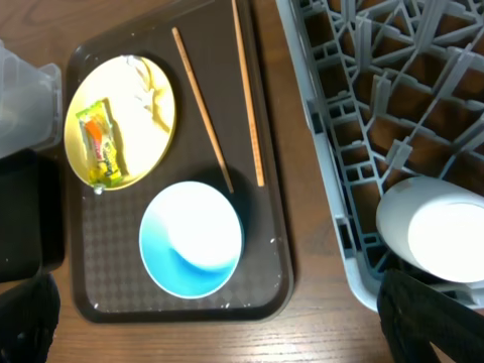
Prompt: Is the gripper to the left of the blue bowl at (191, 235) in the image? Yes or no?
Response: no

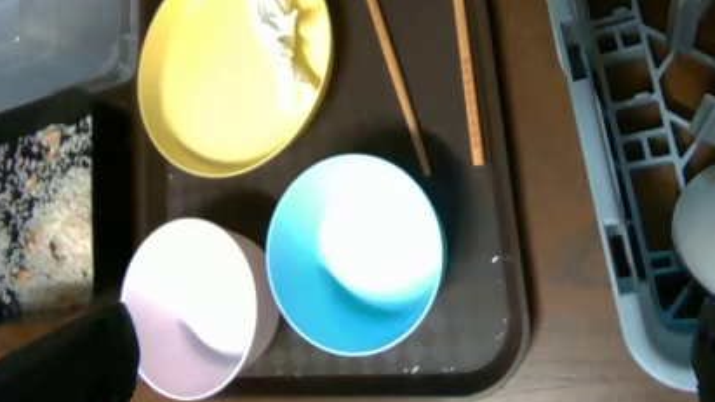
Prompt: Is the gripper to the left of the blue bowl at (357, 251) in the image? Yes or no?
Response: no

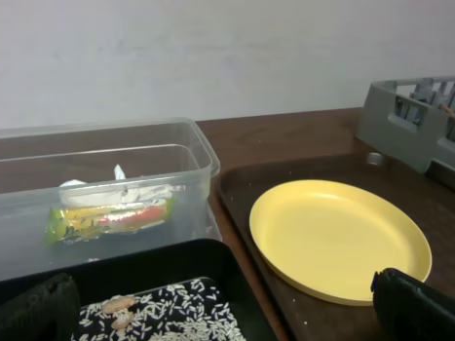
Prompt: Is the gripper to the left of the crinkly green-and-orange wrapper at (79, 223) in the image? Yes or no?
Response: no

